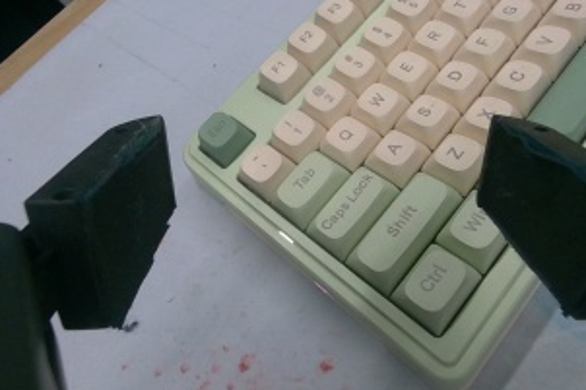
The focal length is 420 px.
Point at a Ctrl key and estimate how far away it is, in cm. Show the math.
Location: (433, 290)
Endpoints: (414, 317), (457, 260)
Size in the image = sqrt((457 - 414)**2 + (317 - 260)**2) = 71 px
Physical size ~ 2.1 cm
Distance = focal length * physical size / size in the image = 420 * 2.1 / 71 = 12.4 cm
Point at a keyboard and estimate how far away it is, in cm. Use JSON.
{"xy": [542, 28], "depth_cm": 15.6}
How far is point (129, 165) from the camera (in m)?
0.083
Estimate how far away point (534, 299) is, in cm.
13.8
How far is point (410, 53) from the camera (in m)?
0.169
